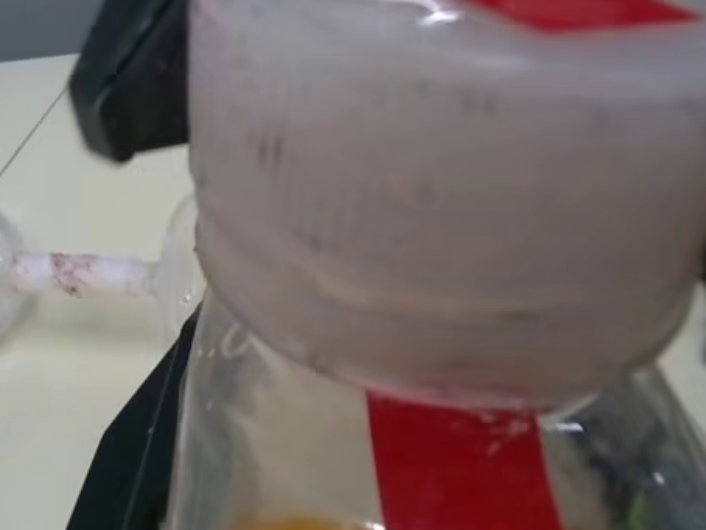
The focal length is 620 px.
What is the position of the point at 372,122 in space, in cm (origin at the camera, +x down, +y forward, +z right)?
(-1.6, 7.0, 0.2)

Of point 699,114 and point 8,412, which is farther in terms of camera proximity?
point 8,412

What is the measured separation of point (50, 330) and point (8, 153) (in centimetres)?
21.7

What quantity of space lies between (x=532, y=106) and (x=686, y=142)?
15mm

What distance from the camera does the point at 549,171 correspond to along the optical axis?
0.06 metres

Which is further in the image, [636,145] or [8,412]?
[8,412]

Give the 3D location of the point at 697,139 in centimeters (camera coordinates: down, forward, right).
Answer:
(-1.2, 6.0, 3.3)

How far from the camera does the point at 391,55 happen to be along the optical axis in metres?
0.07

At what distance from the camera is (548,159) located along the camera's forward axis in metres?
0.06

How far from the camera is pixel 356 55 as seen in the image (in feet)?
0.23

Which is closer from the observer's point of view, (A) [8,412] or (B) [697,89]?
(B) [697,89]

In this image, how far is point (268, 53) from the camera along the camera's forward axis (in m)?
0.07

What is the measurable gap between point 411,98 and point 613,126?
0.067ft

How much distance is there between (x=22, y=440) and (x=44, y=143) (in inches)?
10.78

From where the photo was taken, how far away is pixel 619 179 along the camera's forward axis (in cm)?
6.2

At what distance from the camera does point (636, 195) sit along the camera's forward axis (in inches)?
2.49

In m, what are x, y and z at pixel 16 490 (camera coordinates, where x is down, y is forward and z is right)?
(0.079, 0.207, -0.117)

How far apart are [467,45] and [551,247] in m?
0.02

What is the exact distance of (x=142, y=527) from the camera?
59mm

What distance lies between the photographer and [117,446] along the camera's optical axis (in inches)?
2.54

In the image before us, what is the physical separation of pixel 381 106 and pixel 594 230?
2.7 centimetres
